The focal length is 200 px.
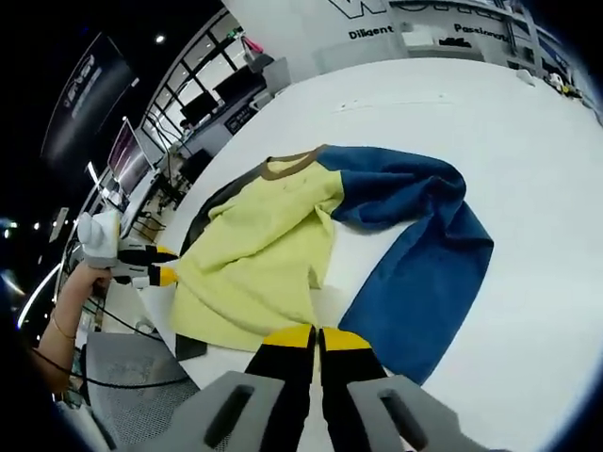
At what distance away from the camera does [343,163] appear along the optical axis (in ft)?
0.85

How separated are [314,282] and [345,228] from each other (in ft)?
0.21

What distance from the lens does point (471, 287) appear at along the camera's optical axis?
0.12 m

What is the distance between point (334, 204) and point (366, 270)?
8.0 cm

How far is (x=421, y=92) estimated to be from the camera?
313 mm

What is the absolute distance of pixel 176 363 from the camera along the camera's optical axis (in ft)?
0.69

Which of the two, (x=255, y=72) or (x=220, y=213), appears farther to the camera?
(x=255, y=72)

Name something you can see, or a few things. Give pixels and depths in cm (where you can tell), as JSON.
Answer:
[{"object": "white table", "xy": [528, 132]}, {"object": "colour-block garment", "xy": [311, 245], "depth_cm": 21.1}]

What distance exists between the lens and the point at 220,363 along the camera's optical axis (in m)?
0.18

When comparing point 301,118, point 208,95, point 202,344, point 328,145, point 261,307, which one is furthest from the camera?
point 208,95

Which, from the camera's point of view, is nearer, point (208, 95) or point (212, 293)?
point (212, 293)

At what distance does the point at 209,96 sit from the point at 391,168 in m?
3.13

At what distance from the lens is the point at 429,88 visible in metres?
0.32

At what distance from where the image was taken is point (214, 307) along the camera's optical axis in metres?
0.21

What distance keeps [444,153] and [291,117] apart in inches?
17.37

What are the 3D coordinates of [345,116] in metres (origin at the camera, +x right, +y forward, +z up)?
(0.068, 0.363, 0.254)

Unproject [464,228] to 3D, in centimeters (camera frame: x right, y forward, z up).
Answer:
(13.0, 13.4, 0.6)

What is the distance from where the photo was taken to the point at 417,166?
0.17 m
